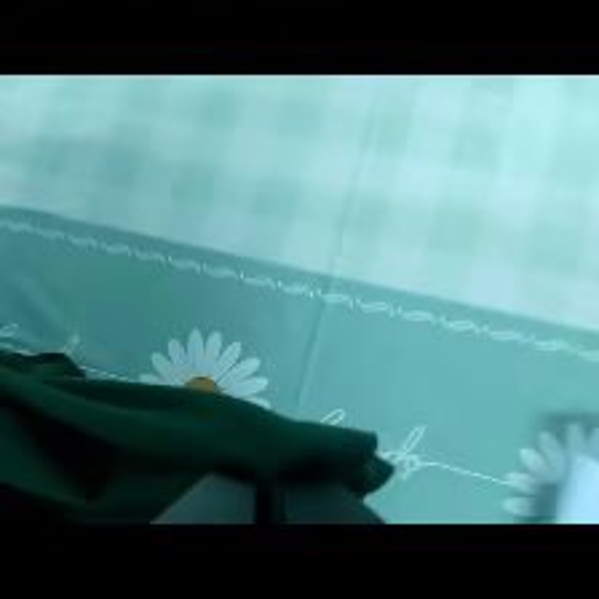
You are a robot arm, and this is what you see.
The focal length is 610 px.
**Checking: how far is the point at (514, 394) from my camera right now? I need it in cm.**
49.5 centimeters

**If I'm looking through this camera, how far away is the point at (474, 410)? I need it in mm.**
498 millimeters

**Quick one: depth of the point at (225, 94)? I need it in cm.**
59.1 centimeters

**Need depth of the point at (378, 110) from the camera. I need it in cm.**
55.9 centimeters

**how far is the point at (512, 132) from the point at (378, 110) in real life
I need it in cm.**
11.7 centimeters

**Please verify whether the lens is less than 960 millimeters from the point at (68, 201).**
yep

